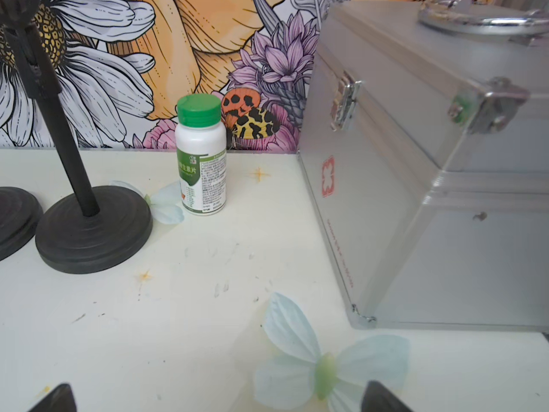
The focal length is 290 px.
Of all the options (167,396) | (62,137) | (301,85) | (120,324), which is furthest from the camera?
(301,85)

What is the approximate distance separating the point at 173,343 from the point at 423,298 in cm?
17.7

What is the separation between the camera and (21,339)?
0.177 m

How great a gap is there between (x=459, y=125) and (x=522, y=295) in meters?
0.144

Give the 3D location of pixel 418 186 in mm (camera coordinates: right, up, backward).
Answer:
(71, 8, -168)

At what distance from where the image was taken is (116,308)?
20.8 centimetres

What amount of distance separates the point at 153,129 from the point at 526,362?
18.08 inches

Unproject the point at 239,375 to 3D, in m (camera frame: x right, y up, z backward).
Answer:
(-0.024, -0.106, -0.185)

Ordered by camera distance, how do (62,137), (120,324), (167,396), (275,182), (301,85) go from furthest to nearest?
(301,85) → (275,182) → (62,137) → (120,324) → (167,396)

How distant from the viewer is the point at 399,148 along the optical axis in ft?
0.610

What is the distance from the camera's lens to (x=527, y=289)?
219 millimetres

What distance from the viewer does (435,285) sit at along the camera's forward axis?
209mm

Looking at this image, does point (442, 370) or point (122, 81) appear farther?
point (122, 81)

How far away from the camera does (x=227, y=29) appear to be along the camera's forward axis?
37.2cm

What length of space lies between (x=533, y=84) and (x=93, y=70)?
0.436m

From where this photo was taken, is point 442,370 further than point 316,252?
No

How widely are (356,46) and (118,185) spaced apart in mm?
259

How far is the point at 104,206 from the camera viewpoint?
0.893ft

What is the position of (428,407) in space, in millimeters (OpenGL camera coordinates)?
(92, -116, -190)

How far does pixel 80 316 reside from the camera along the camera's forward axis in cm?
19.8

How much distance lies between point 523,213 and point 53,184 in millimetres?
428

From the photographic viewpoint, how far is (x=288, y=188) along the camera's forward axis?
35.5cm
